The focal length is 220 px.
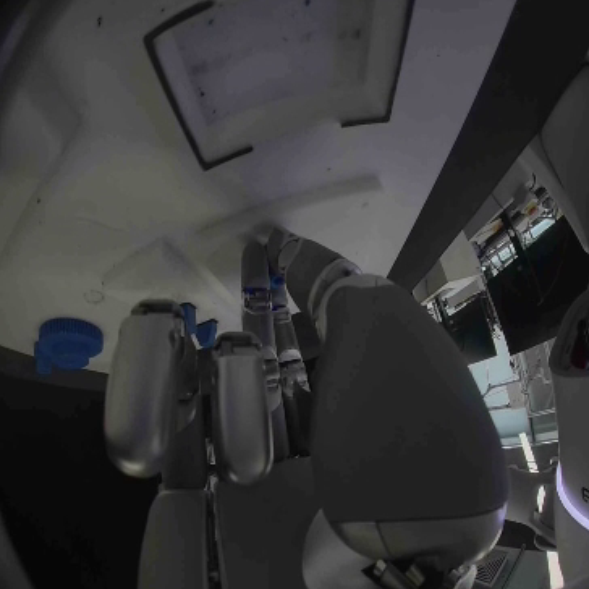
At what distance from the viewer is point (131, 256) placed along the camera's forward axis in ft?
0.354

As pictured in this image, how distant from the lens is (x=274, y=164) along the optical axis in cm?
9.8

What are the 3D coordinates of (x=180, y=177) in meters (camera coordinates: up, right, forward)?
(0.042, -0.051, 0.087)

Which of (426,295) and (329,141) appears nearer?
(329,141)

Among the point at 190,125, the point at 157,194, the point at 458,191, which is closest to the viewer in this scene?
the point at 190,125

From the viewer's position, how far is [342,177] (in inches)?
4.42

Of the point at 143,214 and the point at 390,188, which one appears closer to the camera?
the point at 143,214

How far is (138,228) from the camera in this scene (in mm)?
97

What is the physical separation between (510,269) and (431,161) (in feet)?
3.765

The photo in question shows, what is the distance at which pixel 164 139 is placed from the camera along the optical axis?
71 mm

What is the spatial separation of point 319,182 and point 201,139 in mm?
68

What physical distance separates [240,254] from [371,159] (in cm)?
8.9

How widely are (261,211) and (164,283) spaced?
7.7 centimetres

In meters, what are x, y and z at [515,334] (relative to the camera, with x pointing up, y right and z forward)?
(-0.125, 1.099, 0.724)

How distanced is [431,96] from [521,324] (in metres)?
1.207

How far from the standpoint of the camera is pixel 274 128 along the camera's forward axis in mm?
65

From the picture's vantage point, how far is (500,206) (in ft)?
2.108

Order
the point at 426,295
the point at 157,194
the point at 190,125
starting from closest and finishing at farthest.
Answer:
the point at 190,125, the point at 157,194, the point at 426,295

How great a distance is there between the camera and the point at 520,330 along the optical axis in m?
0.694

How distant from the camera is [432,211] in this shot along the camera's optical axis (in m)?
0.163

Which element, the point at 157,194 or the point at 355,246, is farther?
the point at 355,246

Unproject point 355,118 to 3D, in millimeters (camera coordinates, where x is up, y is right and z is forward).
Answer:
(50, 19, 66)

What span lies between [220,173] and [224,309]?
0.116m
